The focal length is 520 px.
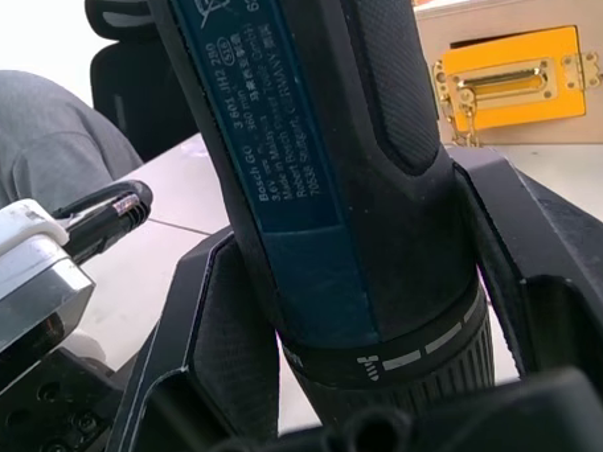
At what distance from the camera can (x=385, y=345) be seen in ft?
0.259

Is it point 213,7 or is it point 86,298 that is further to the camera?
point 86,298

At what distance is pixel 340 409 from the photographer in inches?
3.43

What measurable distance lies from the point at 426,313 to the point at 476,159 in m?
0.027

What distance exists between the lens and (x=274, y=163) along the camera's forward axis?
0.069m

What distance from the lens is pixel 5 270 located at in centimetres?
10.7

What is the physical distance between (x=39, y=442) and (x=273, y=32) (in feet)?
0.354

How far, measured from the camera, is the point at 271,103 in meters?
0.065

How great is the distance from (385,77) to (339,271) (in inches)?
1.08

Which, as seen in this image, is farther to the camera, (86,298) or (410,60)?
(86,298)

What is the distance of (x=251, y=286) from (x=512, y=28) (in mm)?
353

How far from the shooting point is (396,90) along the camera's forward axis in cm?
6.8

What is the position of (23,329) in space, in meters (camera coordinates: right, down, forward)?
(-0.057, 0.021, 0.107)

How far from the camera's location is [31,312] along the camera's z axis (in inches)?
4.23

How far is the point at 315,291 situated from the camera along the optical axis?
0.077m

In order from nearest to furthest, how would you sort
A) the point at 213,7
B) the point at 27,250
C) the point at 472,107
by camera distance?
the point at 213,7
the point at 27,250
the point at 472,107

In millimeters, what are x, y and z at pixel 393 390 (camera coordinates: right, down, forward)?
(14, 26, 83)

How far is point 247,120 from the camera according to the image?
67mm

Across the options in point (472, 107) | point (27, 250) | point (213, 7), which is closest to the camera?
point (213, 7)

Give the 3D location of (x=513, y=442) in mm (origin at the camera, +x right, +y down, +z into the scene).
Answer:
(23, 23, 56)

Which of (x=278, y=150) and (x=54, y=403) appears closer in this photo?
(x=278, y=150)

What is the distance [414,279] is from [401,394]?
0.021 metres

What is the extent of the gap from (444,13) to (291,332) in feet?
1.226
